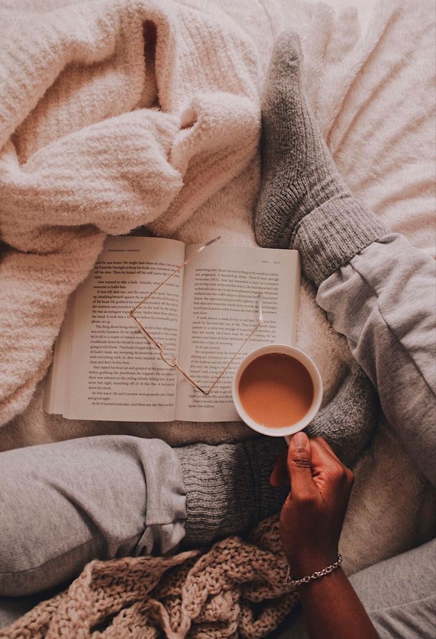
**Estimate how far from the lens the gray knit sock at (304, 178) is. Answer in centimeters. Roughly is fine.**
68

**Report the depth value at the white ceramic mug at (312, 374). Answer in centimeters. Roughly is fine.**
62

**From the open book at (174, 320), how far is the book page at (118, 336)? Answer in centimeters. Roughly is fine.**
6

**Please report the distance between the lens and the open book at (174, 320). Answer in centimeters. Roughly is fine.**
68

**Determine whether the point at (410, 411) is positioned at a distance of less than 100 cm from the camera.**
Yes.

**Less than 30 cm between the lens and the book page at (118, 336)?**
No.

**I need the actual distance from the white ceramic mug at (312, 374) to the point at (219, 513), not the on-screen one. Answer in centimeters. Roughly is fine.**
17

**If I'm looking through this camera, how far away is the eyeglasses at (162, 345)? Answer in centimeters. Roughly is fine.**
67

